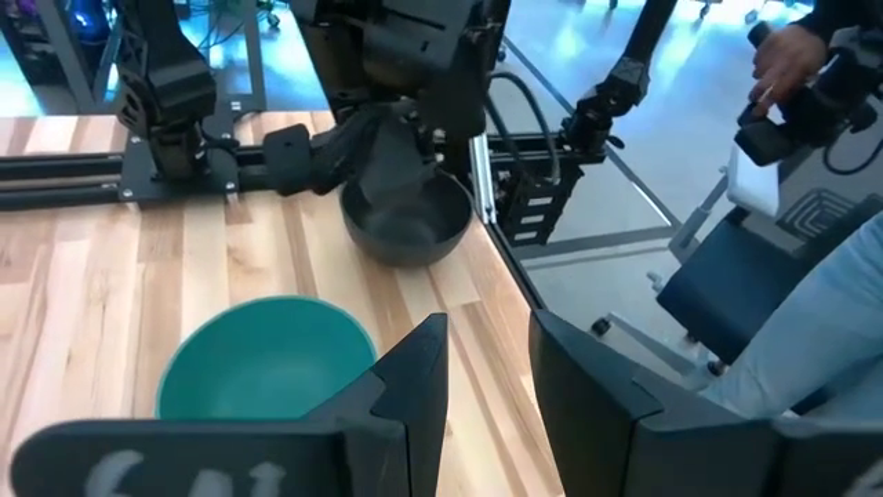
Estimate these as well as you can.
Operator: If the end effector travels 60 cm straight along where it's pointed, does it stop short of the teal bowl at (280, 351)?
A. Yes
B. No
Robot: B. No
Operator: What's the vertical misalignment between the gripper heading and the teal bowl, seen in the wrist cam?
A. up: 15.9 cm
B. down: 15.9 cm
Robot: B. down: 15.9 cm
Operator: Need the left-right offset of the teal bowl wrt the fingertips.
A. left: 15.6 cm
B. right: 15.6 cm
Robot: A. left: 15.6 cm
